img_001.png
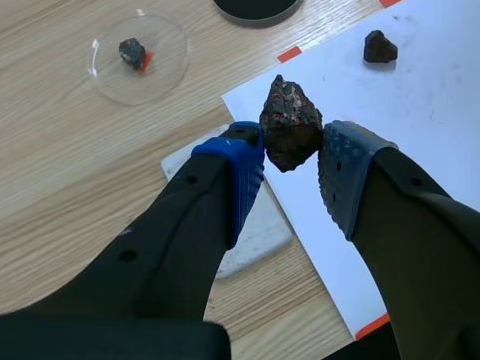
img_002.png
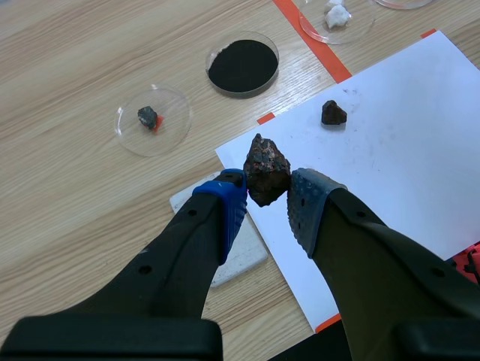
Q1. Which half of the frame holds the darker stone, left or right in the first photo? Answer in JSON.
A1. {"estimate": "right"}

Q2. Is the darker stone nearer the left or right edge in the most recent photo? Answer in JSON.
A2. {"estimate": "left"}

